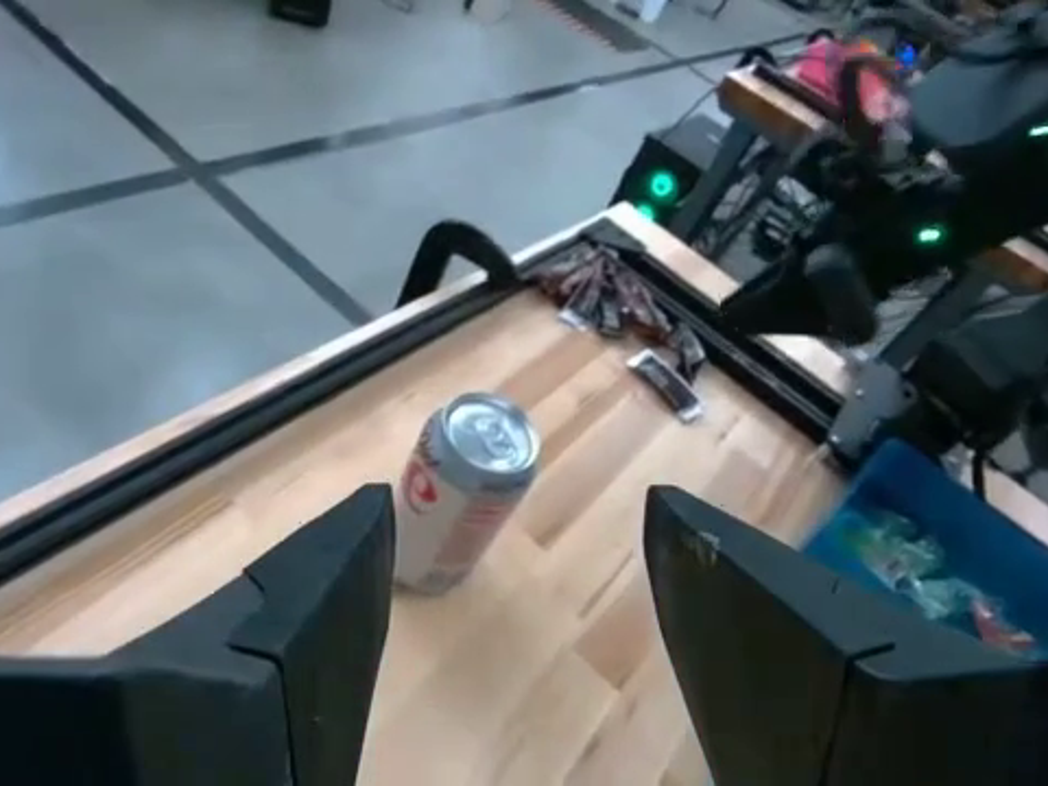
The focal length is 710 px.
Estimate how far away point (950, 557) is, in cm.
60.4
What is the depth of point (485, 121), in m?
3.03
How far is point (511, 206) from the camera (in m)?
2.61
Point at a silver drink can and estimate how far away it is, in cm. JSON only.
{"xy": [468, 485], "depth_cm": 35.9}
